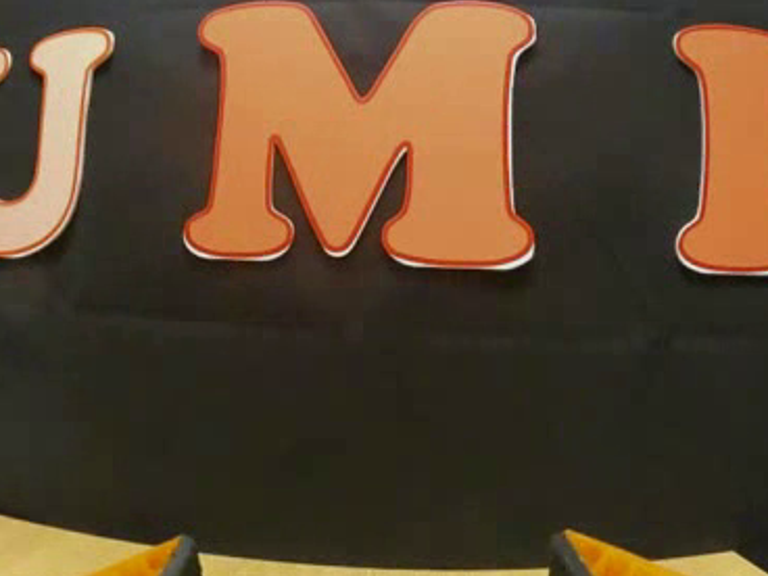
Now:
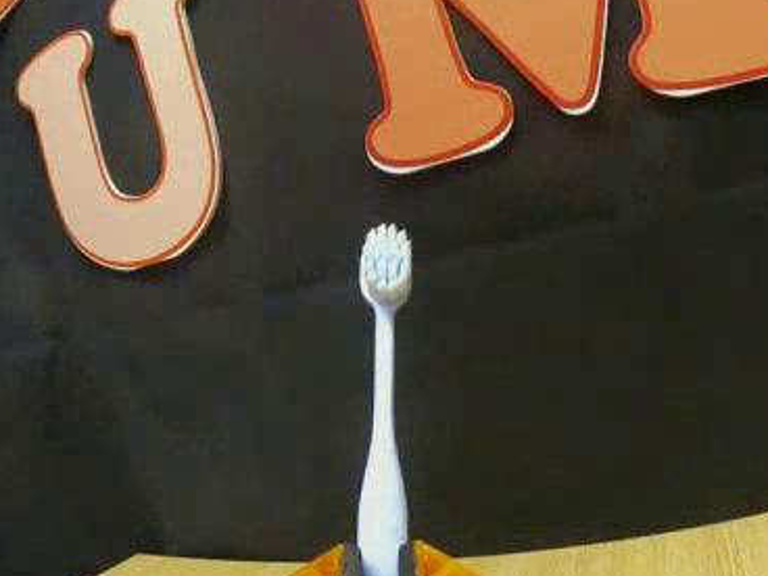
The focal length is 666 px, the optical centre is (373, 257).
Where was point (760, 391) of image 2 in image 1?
[397, 471]
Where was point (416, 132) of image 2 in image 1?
[221, 232]
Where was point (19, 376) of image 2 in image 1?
out of view
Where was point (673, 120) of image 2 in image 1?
[400, 278]
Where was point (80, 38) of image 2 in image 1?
[2, 56]
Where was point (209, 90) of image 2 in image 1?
[87, 144]
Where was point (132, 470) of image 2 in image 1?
out of view
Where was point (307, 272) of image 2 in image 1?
[112, 303]
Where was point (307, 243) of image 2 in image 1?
[119, 283]
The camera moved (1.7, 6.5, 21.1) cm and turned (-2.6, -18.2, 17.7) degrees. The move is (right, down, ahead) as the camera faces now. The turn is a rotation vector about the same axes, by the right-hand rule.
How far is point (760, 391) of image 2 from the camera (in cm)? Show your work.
In image 1: (397, 471)
Lens distortion: too large to triangulate
Estimated depth ≈ 44.4 cm
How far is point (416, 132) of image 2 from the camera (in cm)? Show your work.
In image 1: (221, 232)
Lens distortion: too large to triangulate
Estimated depth ≈ 51.0 cm
